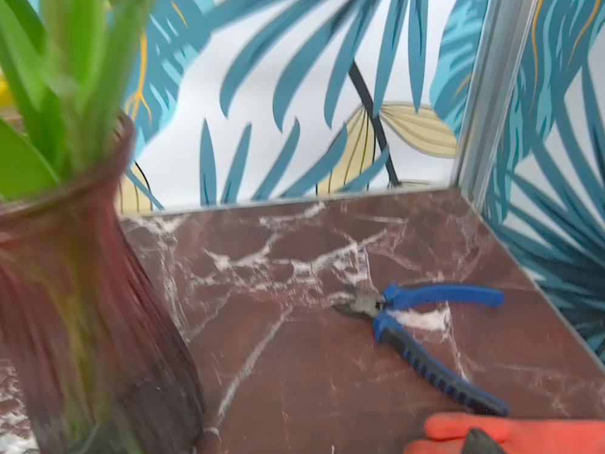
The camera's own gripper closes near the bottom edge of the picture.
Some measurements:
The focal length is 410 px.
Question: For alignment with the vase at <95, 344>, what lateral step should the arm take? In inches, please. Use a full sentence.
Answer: Measured sideways from the fingers, the position of the vase at <95, 344> is 3.6 in left.

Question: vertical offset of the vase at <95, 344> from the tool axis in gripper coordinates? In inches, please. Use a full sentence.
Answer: For the arm to point straight at the vase at <95, 344>, its up/down shift in the tool frame is 2.1 in down.

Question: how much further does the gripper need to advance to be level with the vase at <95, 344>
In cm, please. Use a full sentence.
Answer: Moving straight along its axis, the tool tip reaches the level of the vase at <95, 344> after 8.9 cm.

